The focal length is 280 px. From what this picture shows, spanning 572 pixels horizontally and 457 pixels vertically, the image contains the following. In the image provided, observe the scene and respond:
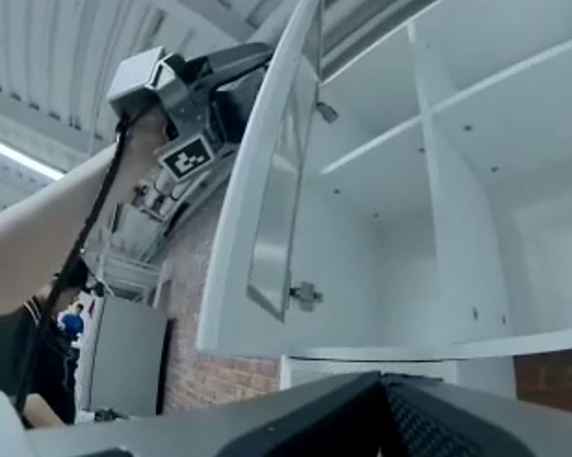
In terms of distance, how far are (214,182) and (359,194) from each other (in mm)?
2230

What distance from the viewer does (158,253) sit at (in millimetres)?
3997

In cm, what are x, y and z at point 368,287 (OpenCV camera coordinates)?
(17.5, 12.9, 58.3)

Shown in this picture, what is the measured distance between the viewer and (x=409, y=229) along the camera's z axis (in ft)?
1.922

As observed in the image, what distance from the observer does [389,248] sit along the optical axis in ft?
2.026

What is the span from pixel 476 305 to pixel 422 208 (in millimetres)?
341

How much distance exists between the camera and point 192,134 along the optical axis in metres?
0.287

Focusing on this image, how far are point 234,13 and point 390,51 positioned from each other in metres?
1.344

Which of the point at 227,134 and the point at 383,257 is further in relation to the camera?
the point at 383,257

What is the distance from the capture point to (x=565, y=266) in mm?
291

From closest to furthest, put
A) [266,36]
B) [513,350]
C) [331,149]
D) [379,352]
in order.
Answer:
[513,350] < [379,352] < [331,149] < [266,36]

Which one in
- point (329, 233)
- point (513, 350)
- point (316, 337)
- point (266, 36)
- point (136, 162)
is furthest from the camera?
point (266, 36)

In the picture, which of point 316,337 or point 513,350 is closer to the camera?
point 513,350

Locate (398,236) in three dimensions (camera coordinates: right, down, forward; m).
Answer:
(0.254, 0.019, 0.605)

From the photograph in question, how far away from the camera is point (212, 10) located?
54.26 inches

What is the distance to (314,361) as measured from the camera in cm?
37.5

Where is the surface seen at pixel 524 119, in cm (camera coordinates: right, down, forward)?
(33.1, -16.7, 29.1)

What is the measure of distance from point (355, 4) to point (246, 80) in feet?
3.301

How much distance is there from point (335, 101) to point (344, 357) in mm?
627

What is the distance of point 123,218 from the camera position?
356.0 centimetres

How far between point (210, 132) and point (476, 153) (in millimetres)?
393

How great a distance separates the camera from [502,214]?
410mm

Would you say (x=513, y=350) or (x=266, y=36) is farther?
(x=266, y=36)
